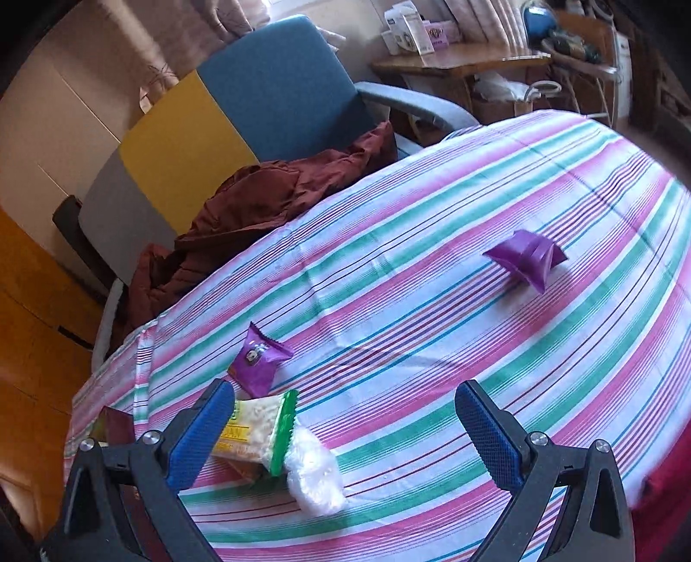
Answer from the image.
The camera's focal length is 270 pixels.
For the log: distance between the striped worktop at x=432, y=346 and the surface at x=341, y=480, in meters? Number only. 0.118
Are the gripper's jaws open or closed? The gripper's jaws are open.
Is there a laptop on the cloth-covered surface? No, there is no laptop on it.
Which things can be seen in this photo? Purple packets, a yellow and green packet, clear crumpled plastic, striped cloth, a chair, dark red fabric, gripper jaws
